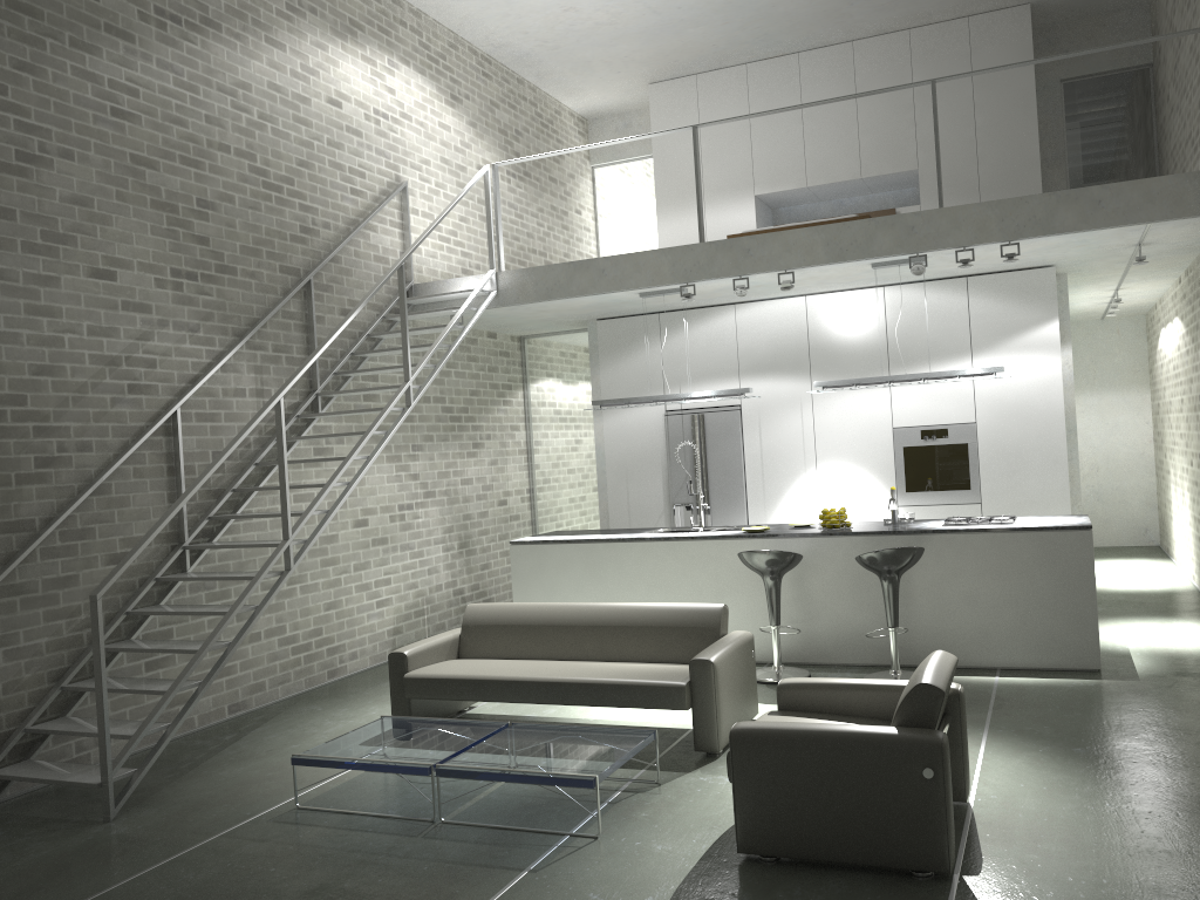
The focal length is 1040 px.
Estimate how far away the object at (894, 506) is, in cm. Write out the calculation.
Edge pixels: (892, 486), (893, 525)
Actual span ≈ 30.6 cm
Span in the image = sqrt((893 - 892)^2 + (525 - 486)^2) = 39 px
Distance from the camera = focal length * actual span / span in the image = 1040 * 30.6 / 39 = 816.0 cm
